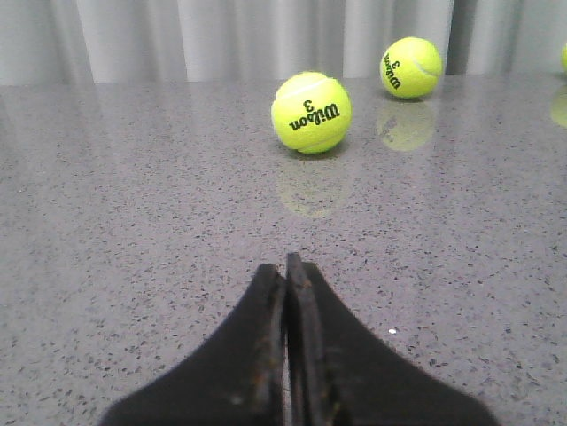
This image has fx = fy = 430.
The distance between the lens and the point at (539, 407) is 15.8 cm.
The depth of the point at (478, 177) is 32.4 cm.
The point at (508, 206) has a depth from the camera of 28.4 cm.
Measured from the camera, the point at (96, 17) sits behind the point at (177, 144) by 19.2 cm.
